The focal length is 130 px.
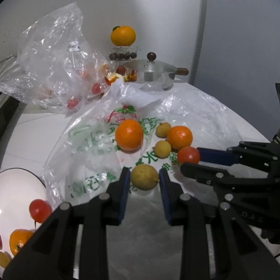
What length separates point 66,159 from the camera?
148mm

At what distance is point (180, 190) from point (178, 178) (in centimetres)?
8.8

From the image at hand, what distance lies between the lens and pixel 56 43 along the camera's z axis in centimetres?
18.2

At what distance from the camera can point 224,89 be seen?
459 mm

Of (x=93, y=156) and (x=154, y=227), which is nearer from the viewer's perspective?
(x=154, y=227)

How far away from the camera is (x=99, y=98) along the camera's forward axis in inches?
12.39

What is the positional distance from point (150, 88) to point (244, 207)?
0.22 meters

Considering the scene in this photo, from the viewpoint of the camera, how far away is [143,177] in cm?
10.9

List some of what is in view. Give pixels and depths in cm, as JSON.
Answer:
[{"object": "yellow fruit", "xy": [144, 176], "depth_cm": 10.9}]

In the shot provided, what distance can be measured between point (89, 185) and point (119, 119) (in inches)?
4.60

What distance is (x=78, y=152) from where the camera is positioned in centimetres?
16.4

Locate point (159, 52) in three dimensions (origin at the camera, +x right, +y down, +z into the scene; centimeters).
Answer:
(10.5, -48.0, 60.3)

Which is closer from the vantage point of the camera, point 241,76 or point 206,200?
point 206,200

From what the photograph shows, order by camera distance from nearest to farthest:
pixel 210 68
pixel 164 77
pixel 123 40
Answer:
pixel 164 77 < pixel 123 40 < pixel 210 68

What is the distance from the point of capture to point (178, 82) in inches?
17.88

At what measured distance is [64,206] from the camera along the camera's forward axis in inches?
2.49

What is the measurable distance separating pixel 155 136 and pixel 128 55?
15.61 inches

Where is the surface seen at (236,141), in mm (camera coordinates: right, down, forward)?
(180, 3, 199)
